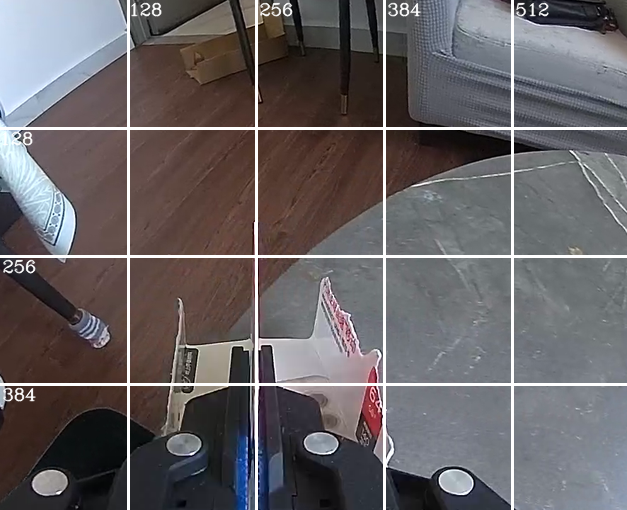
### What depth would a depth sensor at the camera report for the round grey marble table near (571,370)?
6.1 inches

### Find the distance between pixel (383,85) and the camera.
53.5 inches

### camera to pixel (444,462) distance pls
5.5 inches

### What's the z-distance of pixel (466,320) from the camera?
7.0 inches

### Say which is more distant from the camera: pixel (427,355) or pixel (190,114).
pixel (190,114)

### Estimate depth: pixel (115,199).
43.0 inches

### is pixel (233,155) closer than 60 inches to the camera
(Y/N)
Y

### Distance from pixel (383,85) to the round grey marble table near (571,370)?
53.3 inches

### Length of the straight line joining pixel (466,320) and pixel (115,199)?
43.7 inches

